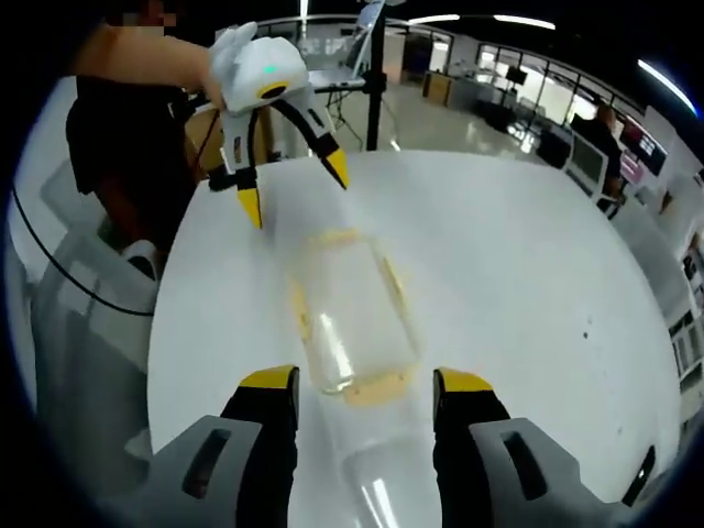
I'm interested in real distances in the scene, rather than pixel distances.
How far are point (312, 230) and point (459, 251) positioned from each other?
199mm

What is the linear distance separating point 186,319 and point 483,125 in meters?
4.74

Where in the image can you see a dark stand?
(377, 66)

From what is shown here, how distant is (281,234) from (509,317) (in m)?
0.31

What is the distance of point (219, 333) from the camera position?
0.21m

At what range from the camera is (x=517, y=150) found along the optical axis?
276.7cm

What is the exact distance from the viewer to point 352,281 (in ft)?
0.85

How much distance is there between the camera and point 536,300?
9.96 inches

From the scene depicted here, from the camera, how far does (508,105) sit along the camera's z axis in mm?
3120

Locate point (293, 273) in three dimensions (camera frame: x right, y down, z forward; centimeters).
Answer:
(-8.0, 0.6, 26.2)

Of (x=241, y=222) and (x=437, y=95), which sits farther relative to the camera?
(x=437, y=95)

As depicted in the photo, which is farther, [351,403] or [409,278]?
[409,278]

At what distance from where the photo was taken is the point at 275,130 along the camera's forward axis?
1.75 meters

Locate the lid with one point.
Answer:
[386,485]

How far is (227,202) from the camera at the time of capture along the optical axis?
0.34 m

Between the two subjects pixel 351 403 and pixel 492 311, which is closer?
pixel 351 403

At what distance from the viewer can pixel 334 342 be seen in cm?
21.6

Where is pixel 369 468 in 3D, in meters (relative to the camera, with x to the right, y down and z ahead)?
(0.006, 0.171, 0.145)

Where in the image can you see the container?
(352, 319)

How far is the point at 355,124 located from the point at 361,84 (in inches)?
88.25
